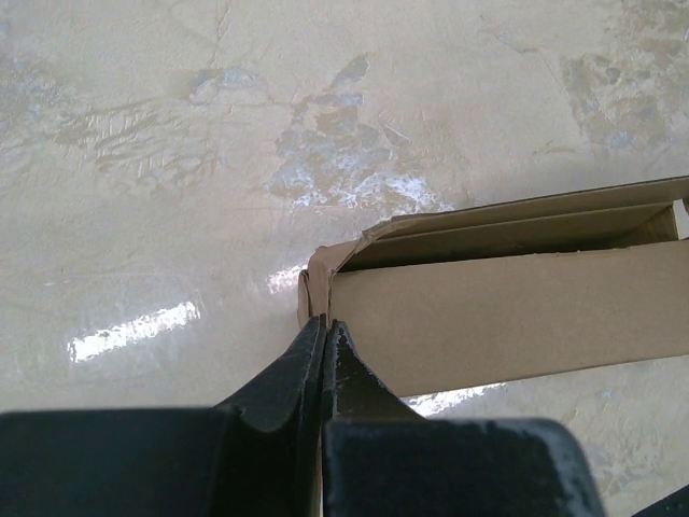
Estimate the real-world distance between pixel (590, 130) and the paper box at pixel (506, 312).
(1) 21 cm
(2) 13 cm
1
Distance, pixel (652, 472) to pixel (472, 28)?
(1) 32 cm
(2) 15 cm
1
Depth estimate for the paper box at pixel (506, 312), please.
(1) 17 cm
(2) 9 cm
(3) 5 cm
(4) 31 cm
1
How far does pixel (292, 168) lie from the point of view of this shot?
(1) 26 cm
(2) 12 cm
1
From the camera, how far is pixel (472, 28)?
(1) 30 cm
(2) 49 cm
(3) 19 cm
1
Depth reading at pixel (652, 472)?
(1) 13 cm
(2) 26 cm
2
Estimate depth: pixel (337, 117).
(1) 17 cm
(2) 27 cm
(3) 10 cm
2
